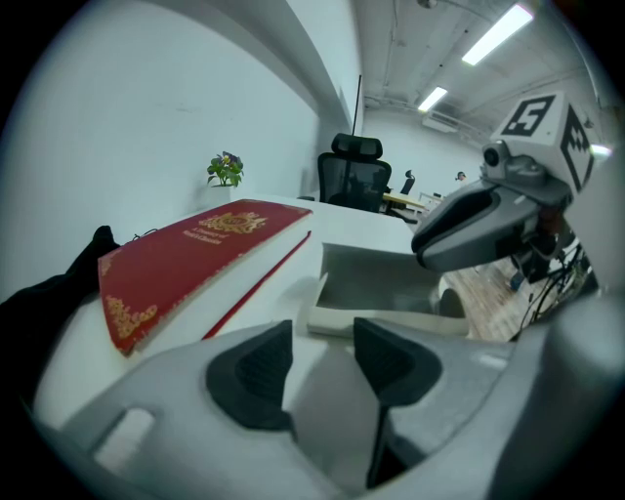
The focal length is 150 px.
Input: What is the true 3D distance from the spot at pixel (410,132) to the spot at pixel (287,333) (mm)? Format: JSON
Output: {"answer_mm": 4925}
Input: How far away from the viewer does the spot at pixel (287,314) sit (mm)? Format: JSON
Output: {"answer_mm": 124}
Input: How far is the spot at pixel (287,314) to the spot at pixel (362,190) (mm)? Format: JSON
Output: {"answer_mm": 1000}
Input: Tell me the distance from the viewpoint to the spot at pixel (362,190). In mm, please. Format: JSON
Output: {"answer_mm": 943}
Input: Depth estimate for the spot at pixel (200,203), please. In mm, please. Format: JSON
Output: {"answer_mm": 356}
